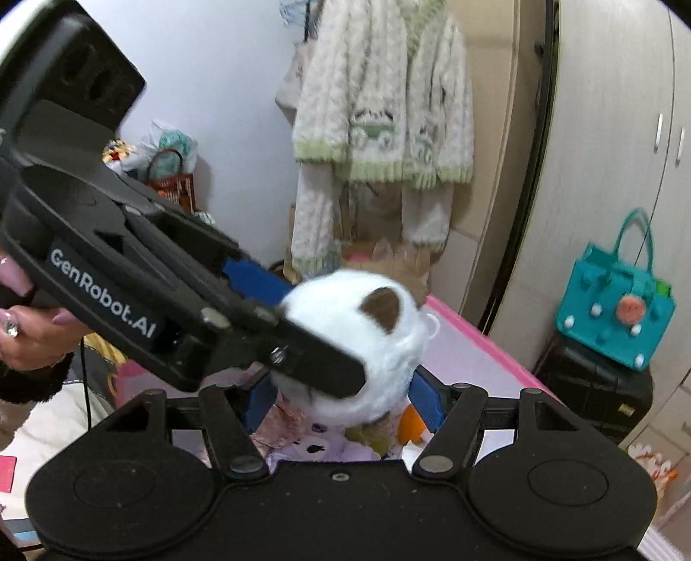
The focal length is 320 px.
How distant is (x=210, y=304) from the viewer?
0.268 ft

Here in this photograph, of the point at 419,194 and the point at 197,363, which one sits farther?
the point at 419,194

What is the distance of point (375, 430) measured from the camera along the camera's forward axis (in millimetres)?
270

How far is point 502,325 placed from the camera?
0.98 meters

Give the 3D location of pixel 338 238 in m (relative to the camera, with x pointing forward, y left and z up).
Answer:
(1.410, 0.007, 0.273)

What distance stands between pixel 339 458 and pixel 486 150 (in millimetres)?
1034

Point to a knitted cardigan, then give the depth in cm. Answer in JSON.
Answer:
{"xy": [380, 112], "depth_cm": 71.6}

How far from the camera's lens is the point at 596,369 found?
0.58m

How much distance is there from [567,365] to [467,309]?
61.1 centimetres

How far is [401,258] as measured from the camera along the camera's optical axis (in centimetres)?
105.7

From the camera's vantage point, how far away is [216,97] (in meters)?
1.01

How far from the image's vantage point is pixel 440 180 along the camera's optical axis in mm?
967

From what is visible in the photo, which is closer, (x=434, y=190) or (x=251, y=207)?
(x=434, y=190)

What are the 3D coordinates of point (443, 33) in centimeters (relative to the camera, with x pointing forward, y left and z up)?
(66.4, -30.5, 78.4)

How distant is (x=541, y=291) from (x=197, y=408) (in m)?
0.99

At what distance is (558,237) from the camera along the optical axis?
2.436 feet

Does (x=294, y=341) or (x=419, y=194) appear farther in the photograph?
(x=419, y=194)

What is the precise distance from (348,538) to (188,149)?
4.038 feet
